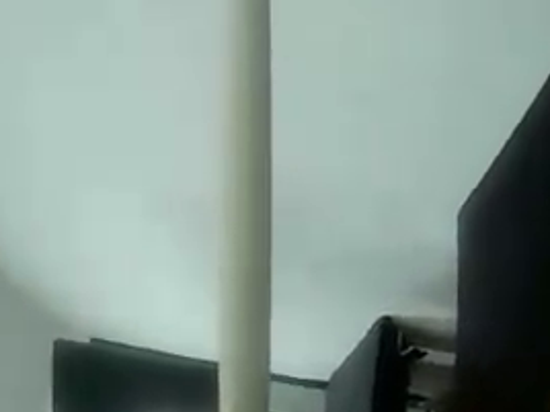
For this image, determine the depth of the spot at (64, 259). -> 1.65 m
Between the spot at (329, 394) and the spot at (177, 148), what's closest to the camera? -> the spot at (177, 148)
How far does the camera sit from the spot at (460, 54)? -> 0.61 m
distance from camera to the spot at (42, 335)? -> 2.34 m
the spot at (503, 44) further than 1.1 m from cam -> no
